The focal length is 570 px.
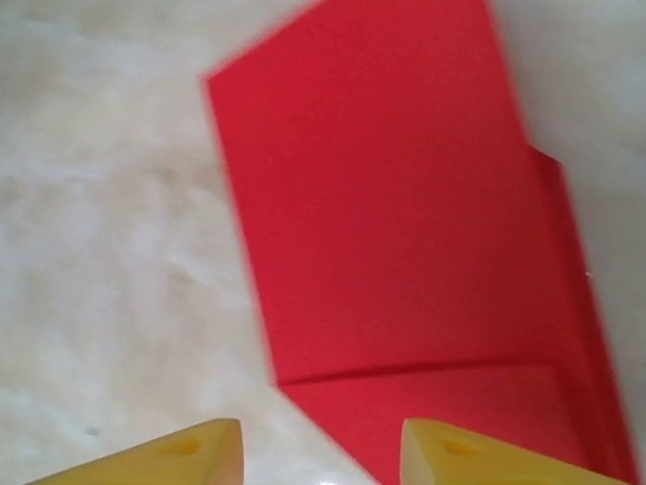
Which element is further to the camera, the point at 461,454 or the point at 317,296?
the point at 317,296

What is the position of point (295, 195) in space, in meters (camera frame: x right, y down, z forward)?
(-0.008, -0.013, 0.156)

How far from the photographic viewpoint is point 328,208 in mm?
150

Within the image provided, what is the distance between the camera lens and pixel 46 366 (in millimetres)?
227

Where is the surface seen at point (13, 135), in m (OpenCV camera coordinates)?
(-0.135, -0.047, 0.243)

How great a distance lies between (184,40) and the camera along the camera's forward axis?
0.197 m

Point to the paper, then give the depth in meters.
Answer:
[391,241], 0.140 meters

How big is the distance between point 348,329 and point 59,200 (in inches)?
5.62

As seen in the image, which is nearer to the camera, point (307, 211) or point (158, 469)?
point (158, 469)

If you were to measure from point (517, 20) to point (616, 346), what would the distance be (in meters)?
0.084

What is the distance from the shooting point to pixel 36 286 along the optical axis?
0.760ft

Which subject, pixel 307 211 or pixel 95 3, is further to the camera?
pixel 95 3

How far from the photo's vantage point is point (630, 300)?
0.129 m

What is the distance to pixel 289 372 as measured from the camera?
0.163m

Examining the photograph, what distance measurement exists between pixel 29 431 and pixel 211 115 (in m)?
0.156

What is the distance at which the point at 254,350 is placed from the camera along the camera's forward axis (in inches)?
7.02

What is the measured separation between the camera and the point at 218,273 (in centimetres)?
18.6

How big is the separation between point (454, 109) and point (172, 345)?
0.124 metres
